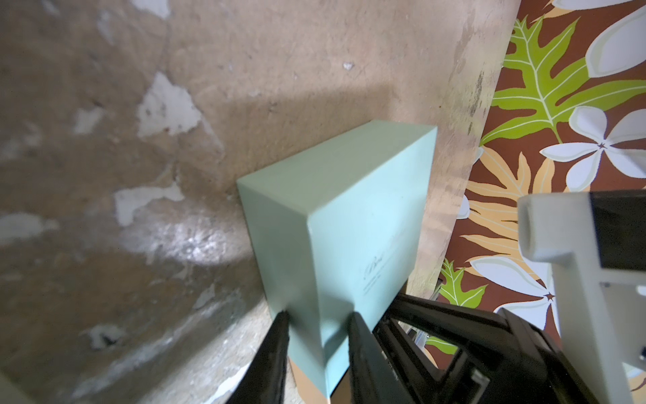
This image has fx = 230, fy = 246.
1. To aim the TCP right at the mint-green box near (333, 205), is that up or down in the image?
Up.
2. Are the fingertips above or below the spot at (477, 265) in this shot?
Below.
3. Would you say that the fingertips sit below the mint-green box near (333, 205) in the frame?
Yes.
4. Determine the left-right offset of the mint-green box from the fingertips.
0.3 cm to the right.
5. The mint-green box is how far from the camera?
6.3 cm.
